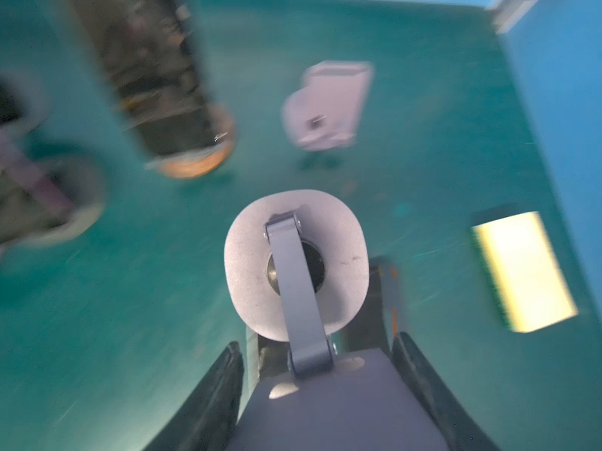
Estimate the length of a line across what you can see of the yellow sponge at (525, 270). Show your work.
Actual size: about 7.9 cm
Opposite edges: (494, 282), (556, 259)
Apparent size = sqrt((556 - 494)^2 + (282 - 259)^2) = 66 px
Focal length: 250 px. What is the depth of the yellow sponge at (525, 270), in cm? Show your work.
Distance from the camera = focal length * actual size / apparent size = 250 * 7.9 / 66 = 29.9 cm
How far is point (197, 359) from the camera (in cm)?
23.7
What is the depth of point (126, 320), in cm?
23.6
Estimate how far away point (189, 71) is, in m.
0.194
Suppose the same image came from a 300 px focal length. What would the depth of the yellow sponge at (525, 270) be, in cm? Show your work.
Distance from the camera = focal length * actual size / apparent size = 300 * 7.9 / 66 = 35.9 cm
